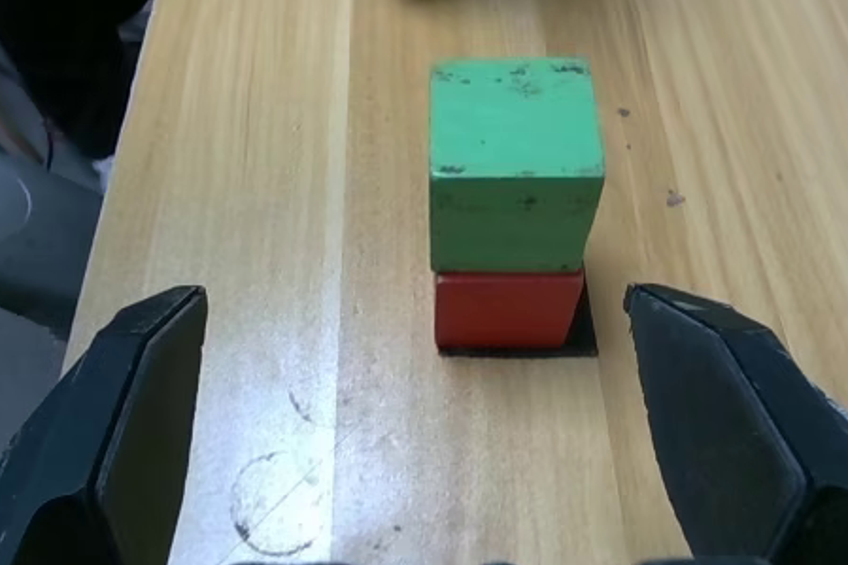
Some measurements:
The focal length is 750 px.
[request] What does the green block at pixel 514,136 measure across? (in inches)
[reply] Somewhere near 1.5 in.
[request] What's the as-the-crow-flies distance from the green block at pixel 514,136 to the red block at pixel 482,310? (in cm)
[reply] 5.8 cm or so.
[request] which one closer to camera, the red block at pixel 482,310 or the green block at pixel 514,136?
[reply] The green block, by the look of it.
